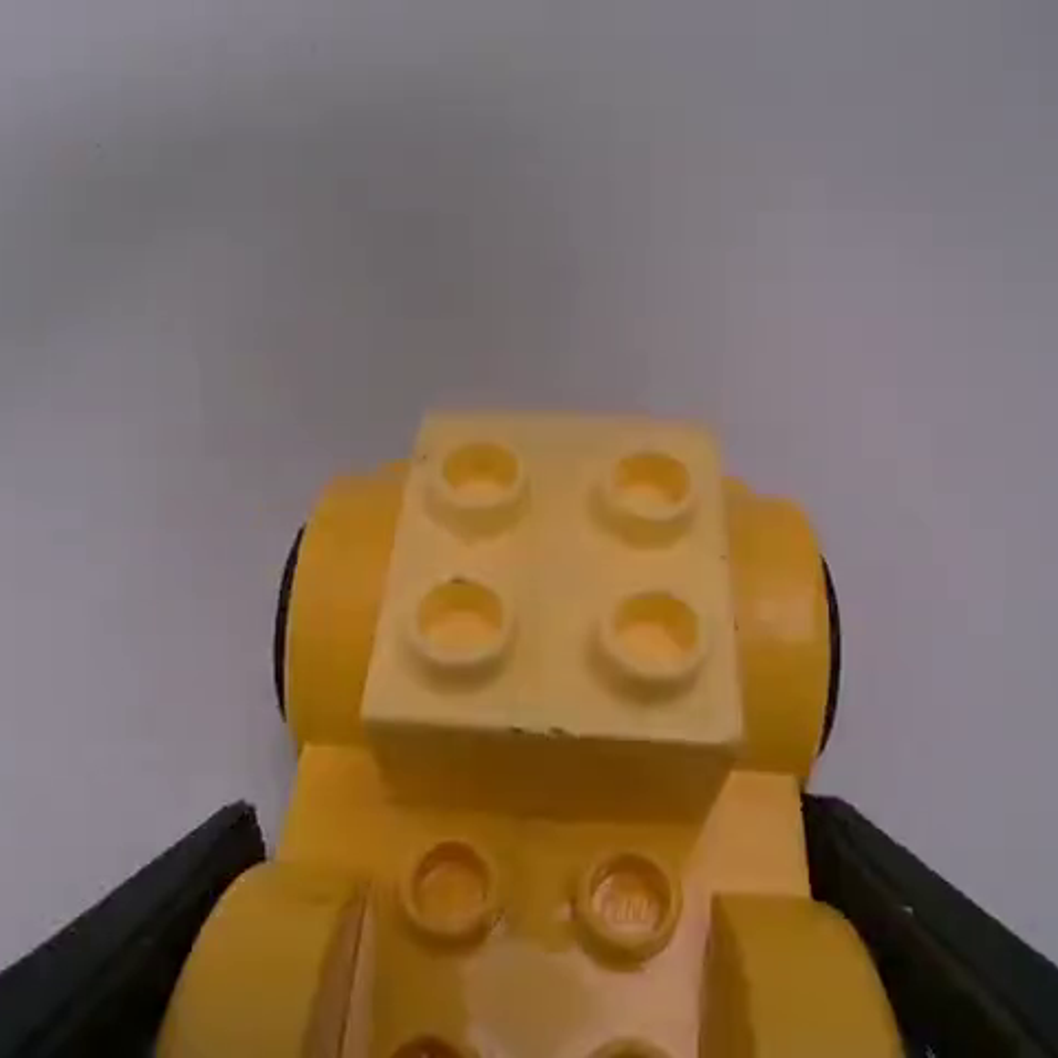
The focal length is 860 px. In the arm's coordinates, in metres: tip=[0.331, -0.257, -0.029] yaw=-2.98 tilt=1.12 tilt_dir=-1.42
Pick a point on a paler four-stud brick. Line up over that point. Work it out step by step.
Paler four-stud brick: at (558, 578)
Going straight down, the gripper lands at: (532, 849)
Offset right in the image ≈ 0.002 m
Offset up in the image ≈ 0.014 m
Image right, in the arm's axes = (cos(yaw), sin(yaw)) = (cos(-2.98), sin(-2.98)) = (-0.987, -0.161)
Image up, in the arm's axes = (-sin(yaw), cos(yaw)) = (0.161, -0.987)
Move = offset right × image right + offset up × image up = 0.002 × (-0.987, -0.161) + 0.014 × (0.161, -0.987) = (0.000, -0.014) m
Goal = tip + move = (0.331, -0.257) + (0.000, -0.014) = (0.331, -0.271) m
Length of the move = √(0.000² + (-0.014)²) = 0.014 m
Lined up to begin with (within 0.02 m)? 0.014 < 0.02, so yes
